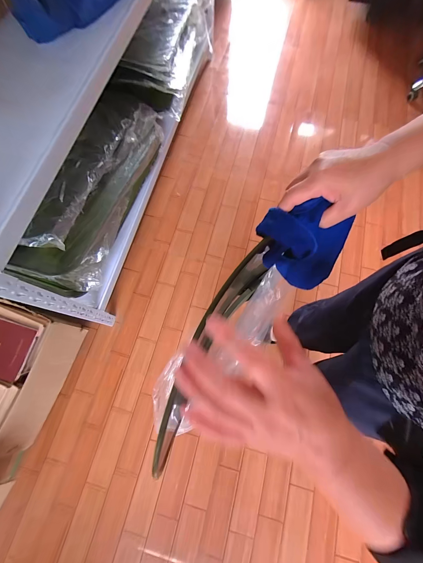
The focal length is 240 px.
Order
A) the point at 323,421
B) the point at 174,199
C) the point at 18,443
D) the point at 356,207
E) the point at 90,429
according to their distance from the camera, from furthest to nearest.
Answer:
the point at 174,199
the point at 90,429
the point at 18,443
the point at 356,207
the point at 323,421

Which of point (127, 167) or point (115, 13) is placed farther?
point (127, 167)

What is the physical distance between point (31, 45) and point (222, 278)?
3.401 ft

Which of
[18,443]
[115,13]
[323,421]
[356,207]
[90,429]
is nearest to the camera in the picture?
[323,421]

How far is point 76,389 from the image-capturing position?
1.102 meters

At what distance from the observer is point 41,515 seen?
38.75 inches

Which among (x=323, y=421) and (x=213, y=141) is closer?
(x=323, y=421)

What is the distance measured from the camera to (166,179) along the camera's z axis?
4.652 feet

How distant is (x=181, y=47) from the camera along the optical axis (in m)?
1.189

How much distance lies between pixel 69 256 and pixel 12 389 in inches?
22.50

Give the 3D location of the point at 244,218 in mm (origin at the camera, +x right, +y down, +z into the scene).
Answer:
(185, -353, 1335)

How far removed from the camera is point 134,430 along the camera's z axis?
3.538ft

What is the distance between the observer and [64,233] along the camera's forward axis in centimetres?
74.2

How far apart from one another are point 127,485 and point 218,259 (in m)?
1.084

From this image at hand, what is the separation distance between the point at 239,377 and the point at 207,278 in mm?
1073

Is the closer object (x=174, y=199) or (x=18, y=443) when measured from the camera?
(x=18, y=443)

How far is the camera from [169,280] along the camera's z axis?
4.111ft

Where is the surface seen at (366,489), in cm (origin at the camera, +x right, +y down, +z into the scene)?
(11.9, 15.9, 18.6)

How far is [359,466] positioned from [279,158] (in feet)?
5.489

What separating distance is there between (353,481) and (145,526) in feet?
4.018

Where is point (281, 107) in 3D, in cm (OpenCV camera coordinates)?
(47.5, -118.5, 161.2)

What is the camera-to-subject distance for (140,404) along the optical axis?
1.090 m

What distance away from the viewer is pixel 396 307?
347 mm
